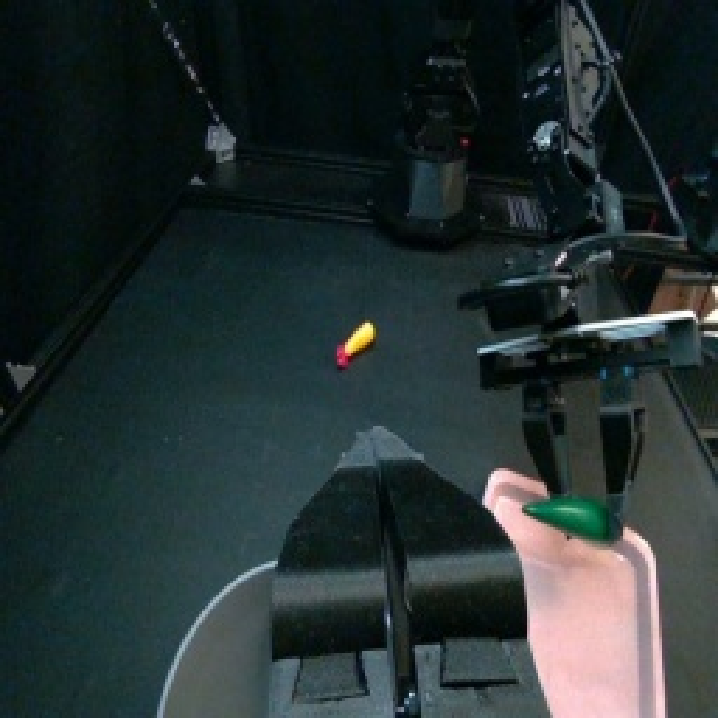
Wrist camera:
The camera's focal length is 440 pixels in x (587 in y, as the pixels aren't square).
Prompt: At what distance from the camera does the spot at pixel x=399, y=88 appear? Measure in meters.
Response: That's 0.936 meters.

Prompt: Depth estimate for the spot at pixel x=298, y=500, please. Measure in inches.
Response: Depth: 17.5 inches.

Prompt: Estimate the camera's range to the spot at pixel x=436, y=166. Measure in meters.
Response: The camera is 0.734 meters from the spot at pixel x=436, y=166.

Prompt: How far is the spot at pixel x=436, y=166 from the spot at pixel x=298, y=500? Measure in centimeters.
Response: They're about 49.2 centimeters apart.

